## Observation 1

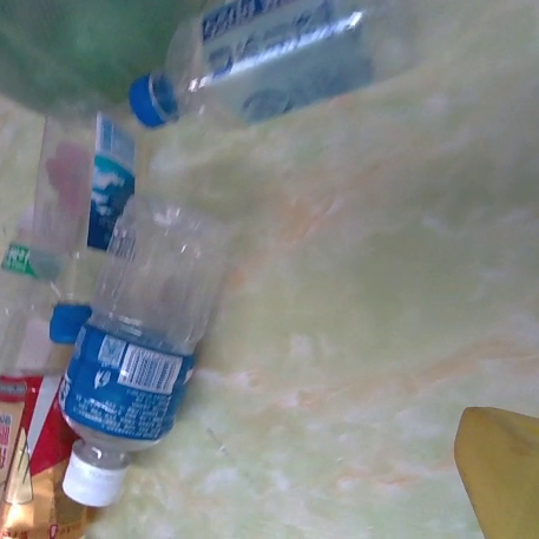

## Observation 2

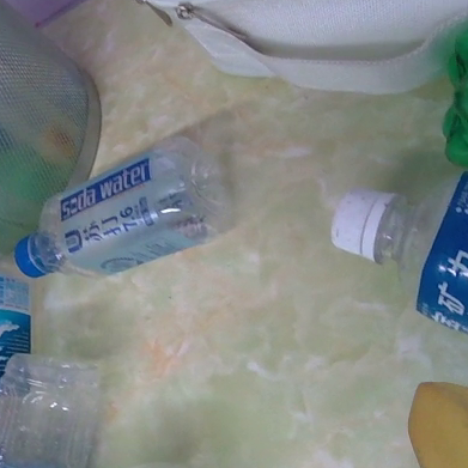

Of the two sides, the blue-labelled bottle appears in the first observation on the left.
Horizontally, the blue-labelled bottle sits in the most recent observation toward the left.
